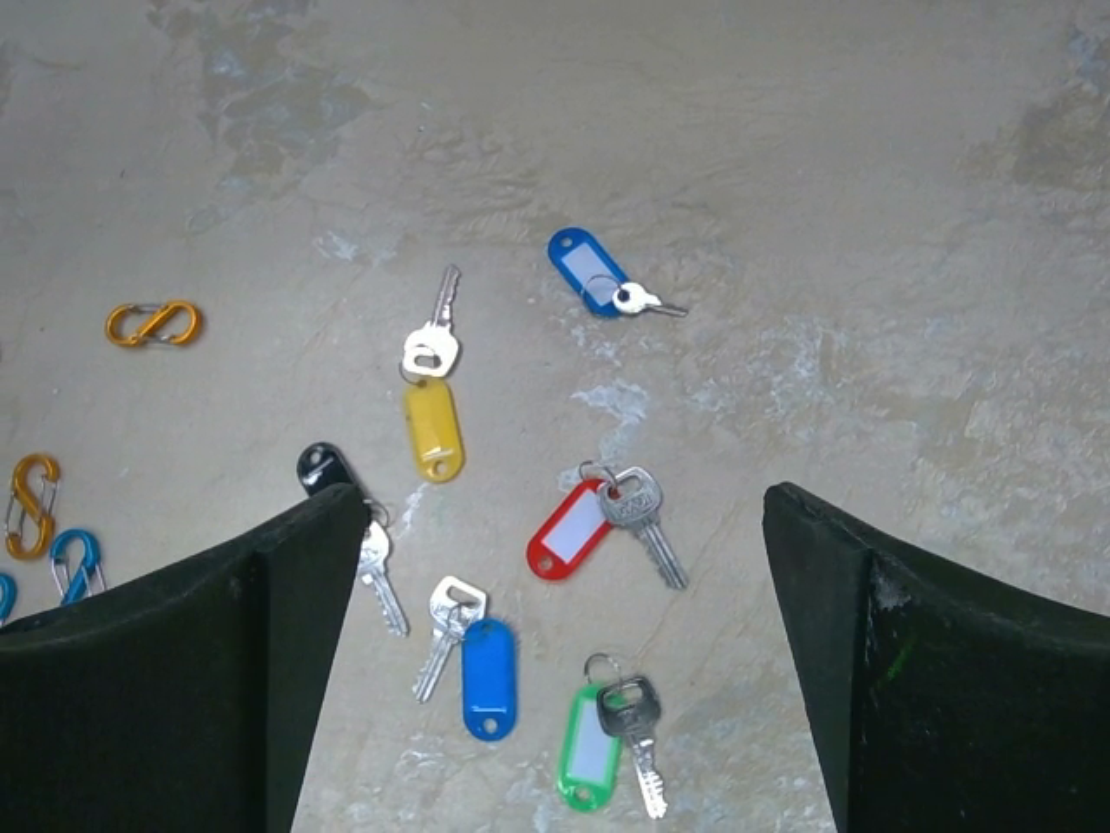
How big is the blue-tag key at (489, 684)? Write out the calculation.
Actual span ≈ 4.9 cm
Edge pixels: (489, 618), (489, 740)
Span in pixels = 740 - 618 = 122 px
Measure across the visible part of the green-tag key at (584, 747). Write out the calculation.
Actual span ≈ 2.2 cm
Edge pixels: (565, 744), (620, 753)
Span in pixels = √((620 - 565)² + (753 - 744)²) = 56 px
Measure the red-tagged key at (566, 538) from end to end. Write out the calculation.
Actual span ≈ 4.0 cm
Edge pixels: (536, 574), (598, 502)
Span in pixels = √((598 - 536)² + (574 - 502)²) = 95 px
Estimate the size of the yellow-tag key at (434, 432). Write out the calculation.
Actual span ≈ 4.8 cm
Edge pixels: (423, 378), (444, 482)
Span in pixels = √((444 - 423)² + (482 - 378)²) = 106 px
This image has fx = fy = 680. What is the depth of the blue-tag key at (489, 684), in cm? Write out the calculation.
Distance from the camera = focal length · actual span / span in pixels = 680 · 4.9 / 122 = 27.3 cm
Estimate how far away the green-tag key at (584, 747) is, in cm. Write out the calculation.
Distance from the camera = focal length · actual span / span in pixels = 680 · 2.2 / 56 = 26.7 cm
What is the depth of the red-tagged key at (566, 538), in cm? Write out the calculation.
Distance from the camera = focal length · actual span / span in pixels = 680 · 4.0 / 95 = 28.6 cm
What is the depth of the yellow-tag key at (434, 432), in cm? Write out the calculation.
Distance from the camera = focal length · actual span / span in pixels = 680 · 4.8 / 106 = 30.8 cm
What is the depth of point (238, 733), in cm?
9.5
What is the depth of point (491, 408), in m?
0.305
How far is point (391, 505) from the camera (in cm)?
30.4
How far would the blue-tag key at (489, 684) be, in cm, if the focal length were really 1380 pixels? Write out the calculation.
Distance from the camera = focal length · actual span / span in pixels = 1380 · 4.9 / 122 = 55.4 cm
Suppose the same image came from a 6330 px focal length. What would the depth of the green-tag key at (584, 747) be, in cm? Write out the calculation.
Distance from the camera = focal length · actual span / span in pixels = 6330 · 2.2 / 56 = 248.7 cm
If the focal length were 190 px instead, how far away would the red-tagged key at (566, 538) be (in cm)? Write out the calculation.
Distance from the camera = focal length · actual span / span in pixels = 190 · 4.0 / 95 = 8.0 cm
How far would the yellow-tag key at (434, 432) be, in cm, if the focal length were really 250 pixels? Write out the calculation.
Distance from the camera = focal length · actual span / span in pixels = 250 · 4.8 / 106 = 11.3 cm
